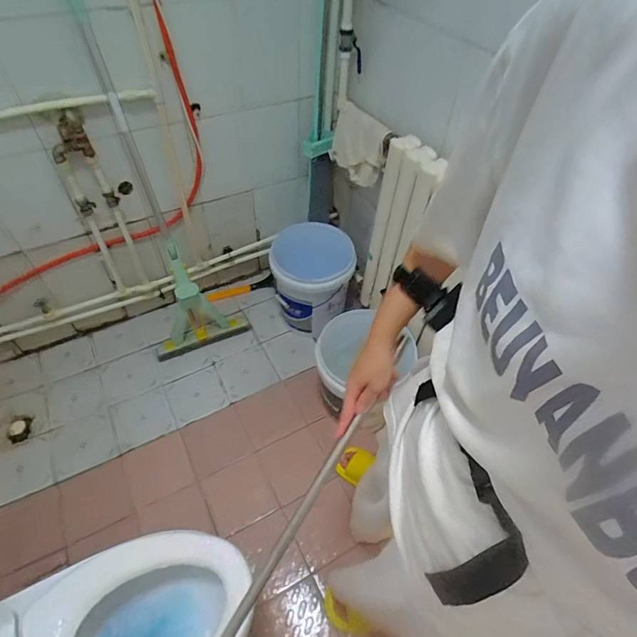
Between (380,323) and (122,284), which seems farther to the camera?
(122,284)

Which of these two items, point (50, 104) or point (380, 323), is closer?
point (380, 323)

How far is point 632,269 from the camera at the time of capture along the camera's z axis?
19.4 cm

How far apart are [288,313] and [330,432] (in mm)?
463

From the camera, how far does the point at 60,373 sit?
4.773 ft

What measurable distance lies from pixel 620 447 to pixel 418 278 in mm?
350

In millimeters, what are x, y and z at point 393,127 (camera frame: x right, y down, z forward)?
(236, -599, 1276)

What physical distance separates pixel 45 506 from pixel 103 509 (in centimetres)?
16.7

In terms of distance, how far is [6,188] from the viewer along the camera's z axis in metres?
1.06

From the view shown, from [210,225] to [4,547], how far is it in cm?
114.3

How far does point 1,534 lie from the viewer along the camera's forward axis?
3.744ft

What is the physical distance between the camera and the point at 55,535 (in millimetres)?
1164

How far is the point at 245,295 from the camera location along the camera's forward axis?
1.75 meters

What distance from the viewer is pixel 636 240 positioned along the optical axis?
194 mm

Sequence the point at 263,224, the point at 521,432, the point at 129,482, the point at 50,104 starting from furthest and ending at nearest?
the point at 263,224 > the point at 129,482 > the point at 50,104 > the point at 521,432

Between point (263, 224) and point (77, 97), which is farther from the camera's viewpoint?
point (263, 224)

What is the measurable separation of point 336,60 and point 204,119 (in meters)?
0.46

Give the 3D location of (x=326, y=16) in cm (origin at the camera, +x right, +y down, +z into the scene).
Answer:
(2.6, -94.8, 127.6)

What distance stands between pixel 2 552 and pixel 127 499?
0.32 metres

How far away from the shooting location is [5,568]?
1090 millimetres

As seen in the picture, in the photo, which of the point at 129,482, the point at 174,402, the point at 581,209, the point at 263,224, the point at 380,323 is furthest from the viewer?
the point at 263,224

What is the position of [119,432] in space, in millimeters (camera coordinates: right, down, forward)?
(-665, 382, 1360)

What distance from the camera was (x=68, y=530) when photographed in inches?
46.36
